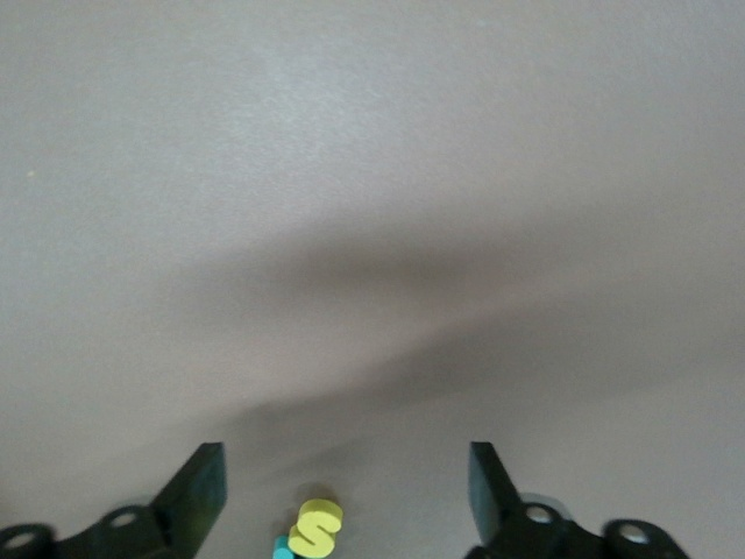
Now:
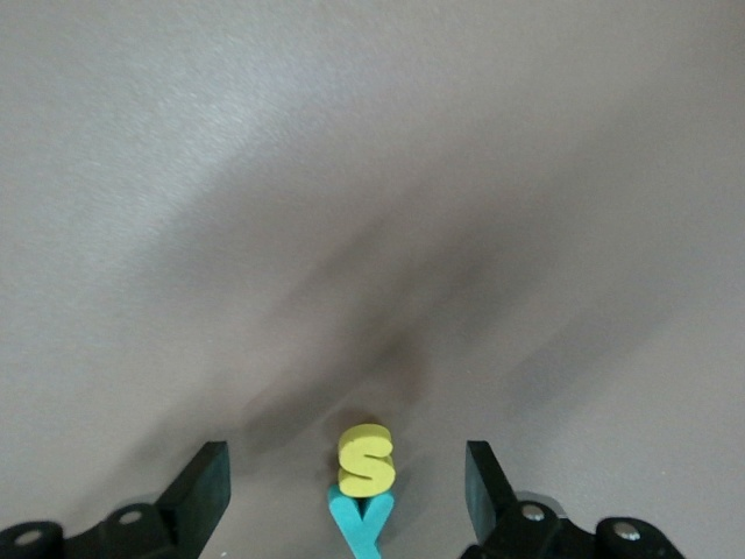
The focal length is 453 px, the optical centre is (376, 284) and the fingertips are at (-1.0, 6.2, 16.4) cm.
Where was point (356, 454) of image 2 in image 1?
[311, 522]
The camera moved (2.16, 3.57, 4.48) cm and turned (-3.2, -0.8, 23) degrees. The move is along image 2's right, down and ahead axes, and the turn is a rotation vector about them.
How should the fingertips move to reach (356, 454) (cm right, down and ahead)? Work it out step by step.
In image 1: (311, 522)
Lens distortion: small
Corrected for the turn = (311, 522) rotated by (3.2, 0.8, -23) degrees = (409, 496)
Disparity in x = 409 - 356 = 53 px
Pixels from centre = 409 - 376 = 33 px
Depth = (focal length * move right - pixels from centre * move ahead) / disparity = (453 * 2.16 - 33 * 4.48) / 53 = (978.48 - 147.84) / 53 = 830.64 / 53 = 15.7 cm
Right of the camera = (x - centre x) * depth / focal length = (356 - 376) * 15.7 / 453 = -0.7 cm
Down from the camera = (y - centre y) * depth / focal length = (454 - 284) * 15.7 / 453 = 5.9 cm
From the fingertips = (right, down, depth) - fingertips = (-0.7, 5.9, 15.7) - (-1.0, 6.2, 16.4) = (0.3, -0.3, -0.7) cm
If I closed now, would that point be between the fingertips? yes
